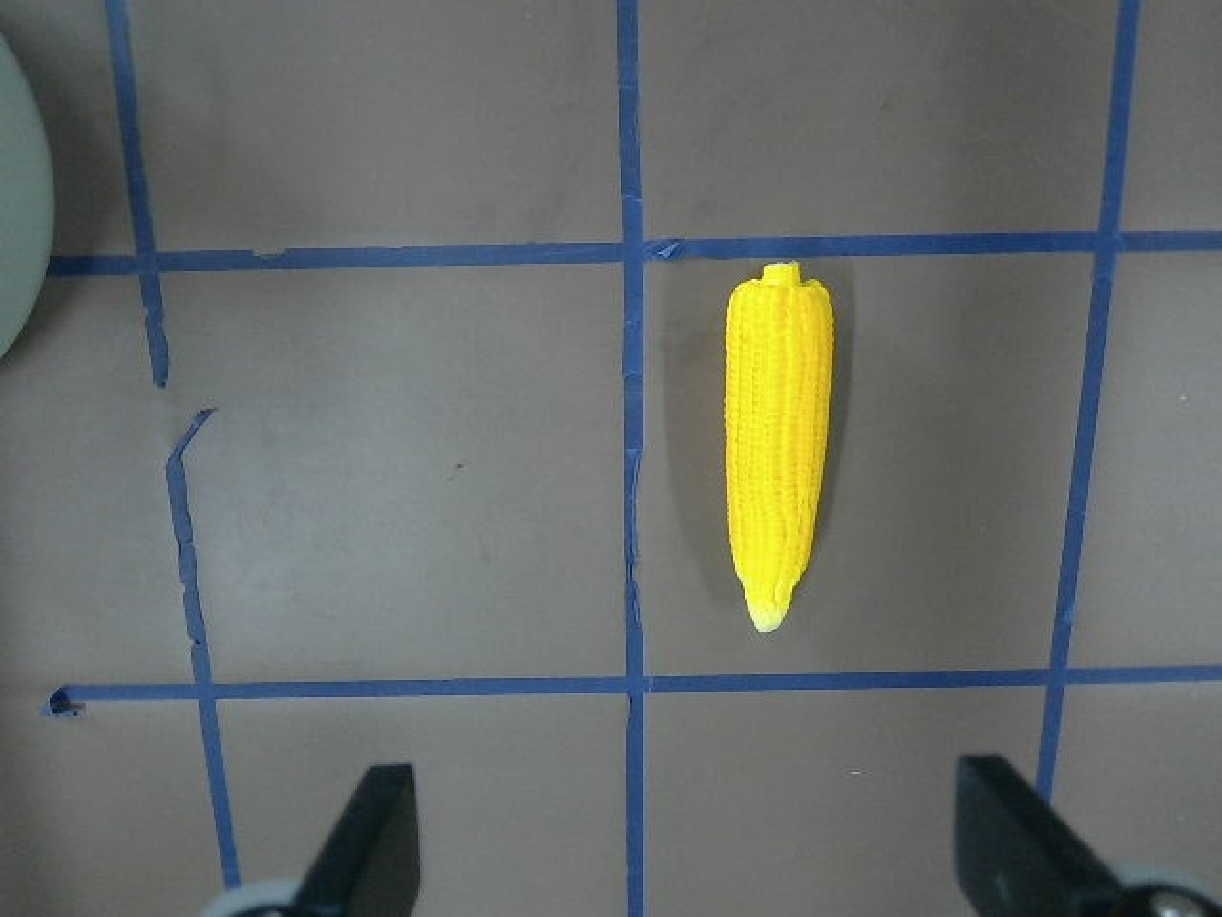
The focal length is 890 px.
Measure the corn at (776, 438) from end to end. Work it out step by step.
Physical span ≈ 18.3 cm
Opposite edges: (772, 629), (781, 264)
Span in the image = √((781 − 772)² + (629 − 264)²) = 365 px
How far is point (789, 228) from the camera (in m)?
0.437
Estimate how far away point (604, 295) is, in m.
0.445
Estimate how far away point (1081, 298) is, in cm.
44.5
